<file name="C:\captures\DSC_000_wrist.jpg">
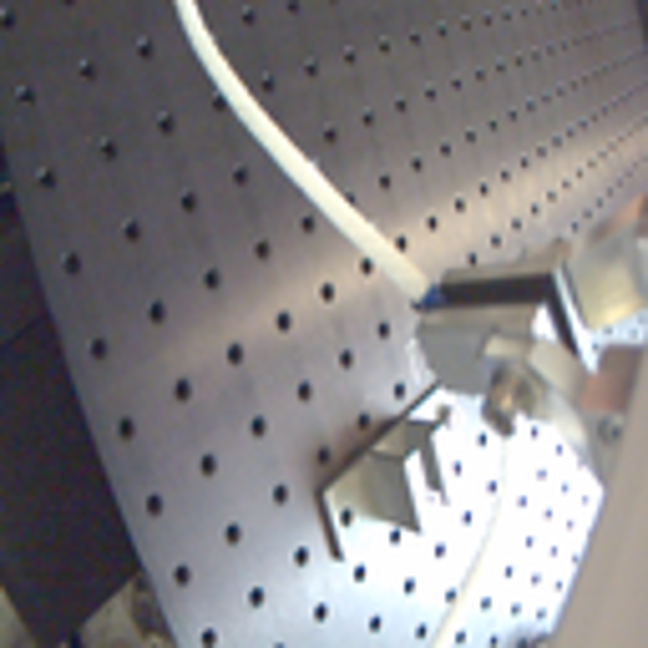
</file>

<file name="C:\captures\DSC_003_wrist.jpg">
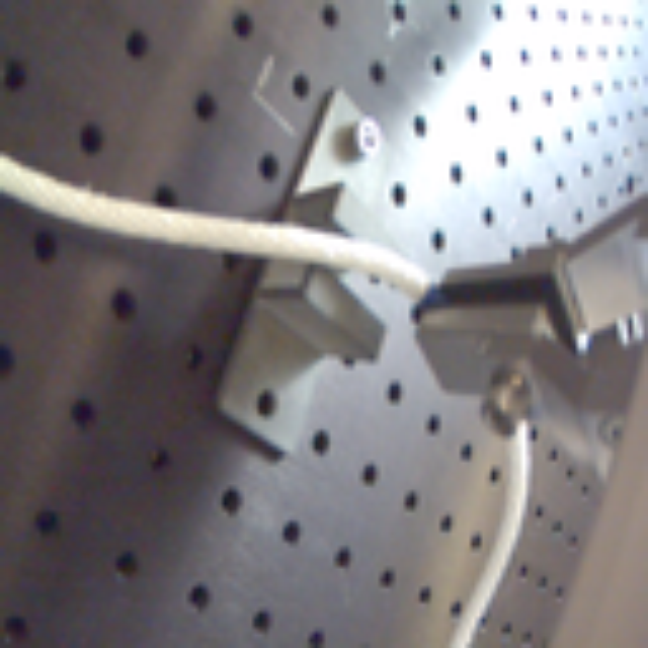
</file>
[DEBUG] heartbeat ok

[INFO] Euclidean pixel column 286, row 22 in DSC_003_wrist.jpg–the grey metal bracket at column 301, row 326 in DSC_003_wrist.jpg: 2.9 inches
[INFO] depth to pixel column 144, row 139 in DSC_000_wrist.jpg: 7.4 inches
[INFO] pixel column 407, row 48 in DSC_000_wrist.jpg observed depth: 10.4 inches
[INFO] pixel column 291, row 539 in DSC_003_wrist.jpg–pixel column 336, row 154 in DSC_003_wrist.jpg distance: 3.8 inches
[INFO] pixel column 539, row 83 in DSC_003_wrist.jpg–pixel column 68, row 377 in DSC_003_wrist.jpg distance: 9.4 inches
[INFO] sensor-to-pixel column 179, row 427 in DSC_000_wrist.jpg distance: 7.7 inches
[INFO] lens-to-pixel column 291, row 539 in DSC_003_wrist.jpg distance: 6.8 inches
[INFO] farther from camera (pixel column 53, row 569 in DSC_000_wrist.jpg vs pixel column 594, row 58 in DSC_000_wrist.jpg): Pixel column 594, row 58 in DSC_000_wrist.jpg
